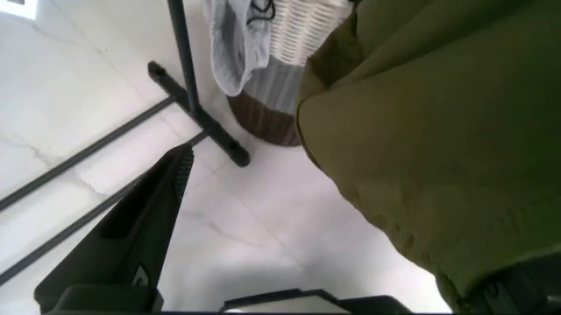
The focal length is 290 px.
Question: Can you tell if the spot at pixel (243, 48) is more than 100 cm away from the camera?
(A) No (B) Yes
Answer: A

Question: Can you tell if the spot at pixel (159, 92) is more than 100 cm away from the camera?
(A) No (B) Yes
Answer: A

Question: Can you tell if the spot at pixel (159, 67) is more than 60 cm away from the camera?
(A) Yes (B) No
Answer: A

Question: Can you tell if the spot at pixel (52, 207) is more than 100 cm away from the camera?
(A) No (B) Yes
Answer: A

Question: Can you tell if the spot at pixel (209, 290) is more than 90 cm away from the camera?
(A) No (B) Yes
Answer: A

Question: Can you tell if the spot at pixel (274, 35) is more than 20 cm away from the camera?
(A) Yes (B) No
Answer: A

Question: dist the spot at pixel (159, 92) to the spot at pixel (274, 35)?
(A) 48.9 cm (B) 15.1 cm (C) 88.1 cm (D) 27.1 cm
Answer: A

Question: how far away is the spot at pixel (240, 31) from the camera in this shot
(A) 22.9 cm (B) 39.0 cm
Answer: B

